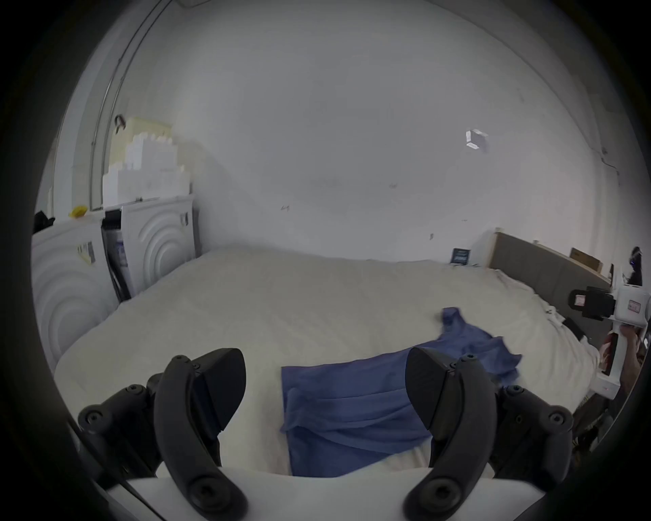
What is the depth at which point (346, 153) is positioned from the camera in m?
1.019

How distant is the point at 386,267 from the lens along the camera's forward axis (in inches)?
40.04

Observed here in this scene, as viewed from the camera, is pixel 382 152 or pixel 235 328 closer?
pixel 235 328

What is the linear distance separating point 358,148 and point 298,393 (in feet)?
3.873

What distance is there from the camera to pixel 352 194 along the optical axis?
3.613 ft

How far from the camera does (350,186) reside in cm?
108.5

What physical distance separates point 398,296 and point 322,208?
2.265 ft

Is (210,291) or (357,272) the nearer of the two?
(210,291)

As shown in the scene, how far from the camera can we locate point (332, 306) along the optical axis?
0.615 metres

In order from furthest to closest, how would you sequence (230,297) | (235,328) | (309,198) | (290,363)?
(309,198) → (230,297) → (235,328) → (290,363)

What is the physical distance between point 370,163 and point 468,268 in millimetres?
963

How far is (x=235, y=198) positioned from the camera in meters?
1.097

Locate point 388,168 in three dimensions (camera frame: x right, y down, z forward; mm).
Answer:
(382, -567, 1047)

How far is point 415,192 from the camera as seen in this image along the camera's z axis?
43.21 inches

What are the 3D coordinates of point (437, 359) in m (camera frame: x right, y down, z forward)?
(0.052, 0.046, 0.073)

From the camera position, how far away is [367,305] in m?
0.639

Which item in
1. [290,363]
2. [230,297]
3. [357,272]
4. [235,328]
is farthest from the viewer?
[357,272]

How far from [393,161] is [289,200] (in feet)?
2.236

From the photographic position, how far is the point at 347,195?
1.105 metres

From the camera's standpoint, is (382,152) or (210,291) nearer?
(210,291)

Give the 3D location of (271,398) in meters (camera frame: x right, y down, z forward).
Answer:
(-0.102, 0.259, 0.295)

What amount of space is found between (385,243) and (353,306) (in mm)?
694

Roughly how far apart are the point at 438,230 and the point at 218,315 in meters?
1.345
